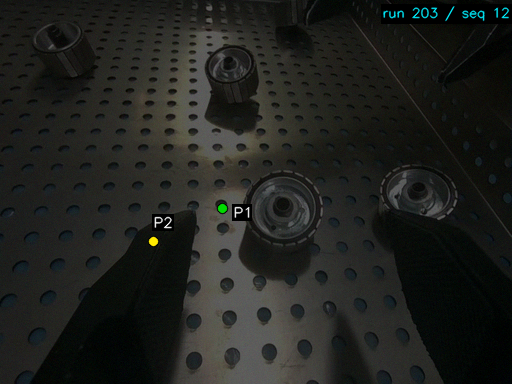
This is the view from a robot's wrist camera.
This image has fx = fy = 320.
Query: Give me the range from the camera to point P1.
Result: 6.7 inches
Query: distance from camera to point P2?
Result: 3.0 inches
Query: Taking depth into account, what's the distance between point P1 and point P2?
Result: 3.7 inches
